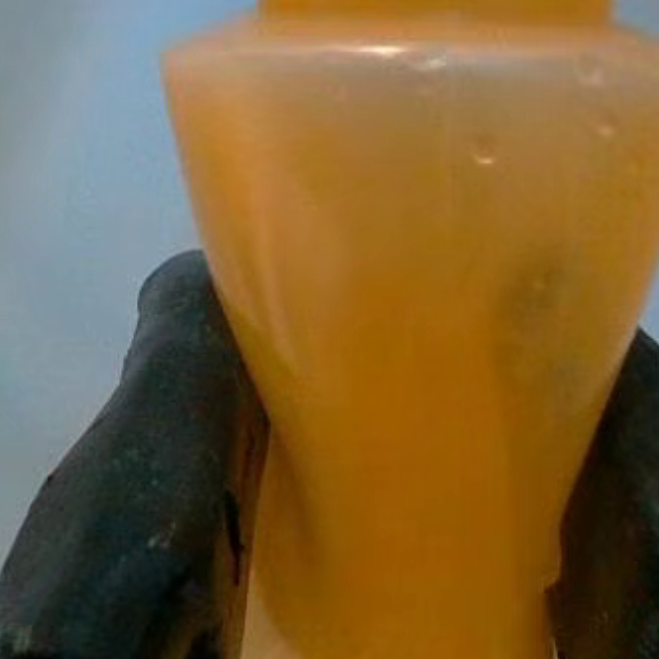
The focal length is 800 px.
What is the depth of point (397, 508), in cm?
6.5
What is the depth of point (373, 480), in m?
0.07
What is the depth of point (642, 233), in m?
0.06
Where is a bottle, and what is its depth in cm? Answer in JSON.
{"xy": [440, 156], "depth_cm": 5.5}
